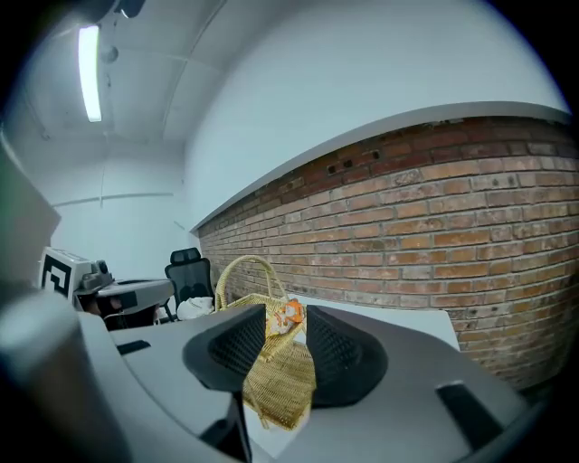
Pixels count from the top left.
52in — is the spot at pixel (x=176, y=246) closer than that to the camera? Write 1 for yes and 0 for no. 0
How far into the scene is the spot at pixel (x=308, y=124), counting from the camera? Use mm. Roughly 447mm.
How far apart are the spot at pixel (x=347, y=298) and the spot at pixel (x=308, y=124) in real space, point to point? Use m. That's roughly 0.78m.
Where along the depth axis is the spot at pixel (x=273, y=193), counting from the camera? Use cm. Looks like 82cm.
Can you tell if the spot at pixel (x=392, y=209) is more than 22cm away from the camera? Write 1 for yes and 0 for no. 1
